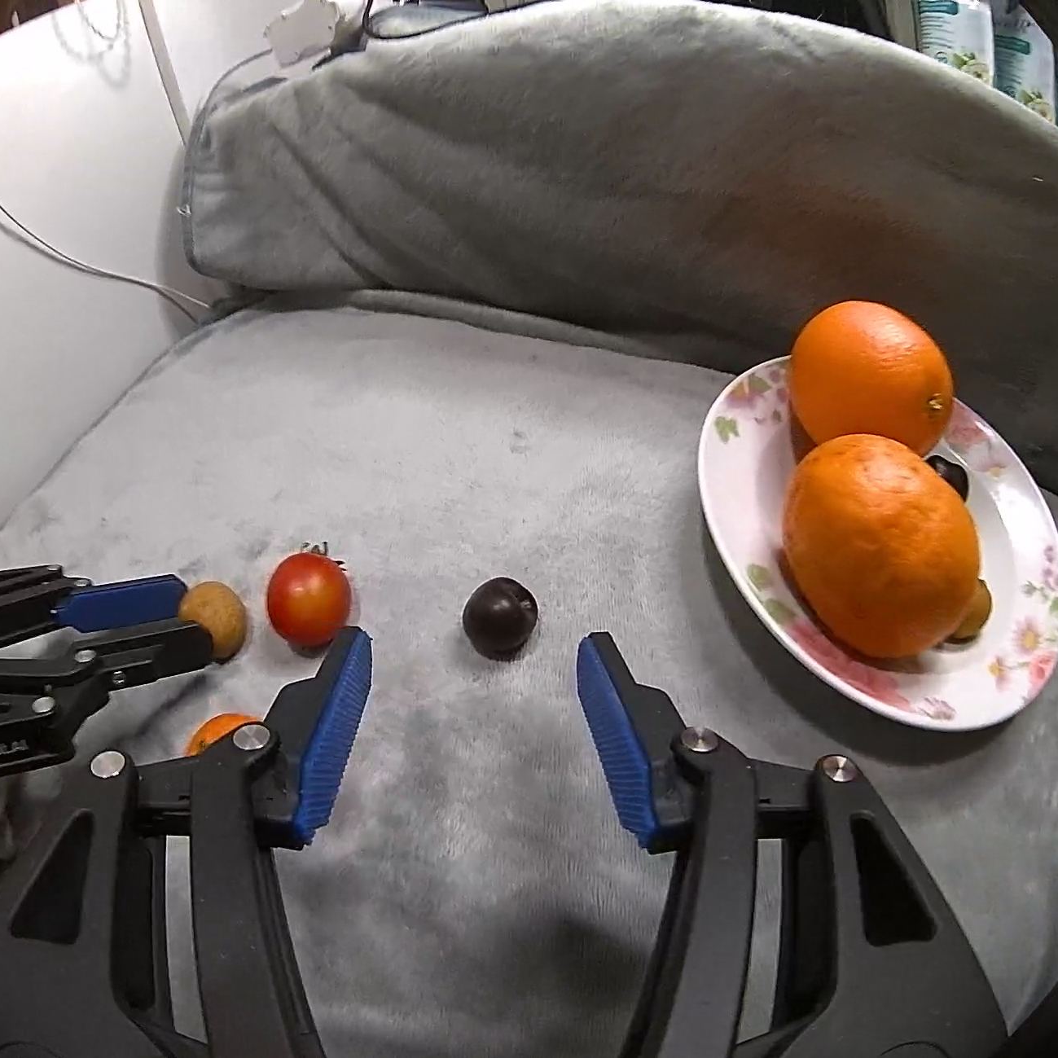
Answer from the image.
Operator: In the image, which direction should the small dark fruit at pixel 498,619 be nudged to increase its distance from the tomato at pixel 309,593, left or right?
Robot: right
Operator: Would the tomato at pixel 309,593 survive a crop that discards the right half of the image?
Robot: yes
